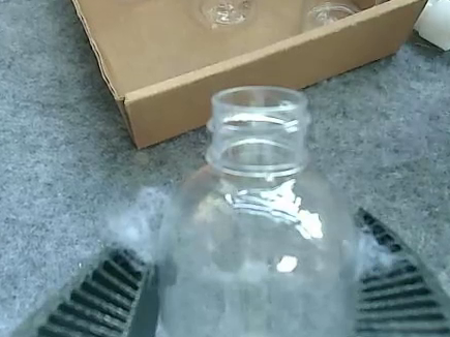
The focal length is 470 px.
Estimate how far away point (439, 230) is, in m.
0.201
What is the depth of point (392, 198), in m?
0.209
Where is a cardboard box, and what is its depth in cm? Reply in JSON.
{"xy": [163, 64], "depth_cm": 25.3}
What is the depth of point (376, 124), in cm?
23.0
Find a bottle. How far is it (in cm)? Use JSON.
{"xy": [256, 271], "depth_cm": 10.0}
